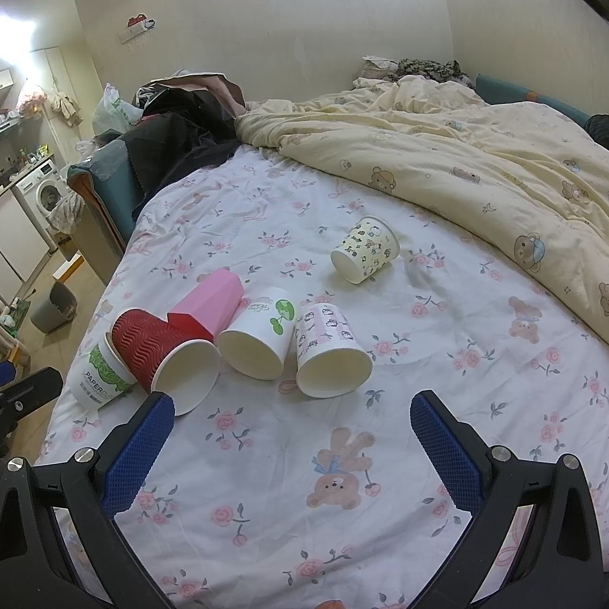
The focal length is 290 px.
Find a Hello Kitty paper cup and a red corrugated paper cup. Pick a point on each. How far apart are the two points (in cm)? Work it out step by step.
Hello Kitty paper cup: at (333, 364), depth: about 24.4 cm
Red corrugated paper cup: at (169, 360), depth: about 23.8 cm
Offset in the image plane: about 14.4 cm
Depth offset = 24.4 - 23.8 = 0.6 cm
Distance = sqrt(offset in the image plane^2 + depth offset^2) = sqrt(14.4^2 + 0.6^2) = 14.4 cm
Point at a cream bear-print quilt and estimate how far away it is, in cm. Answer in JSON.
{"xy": [515, 174], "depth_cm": 37.6}
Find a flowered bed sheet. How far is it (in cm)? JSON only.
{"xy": [229, 523], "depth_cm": 19.8}
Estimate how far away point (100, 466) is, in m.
0.06
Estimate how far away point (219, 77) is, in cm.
93.8
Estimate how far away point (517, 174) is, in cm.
37.7
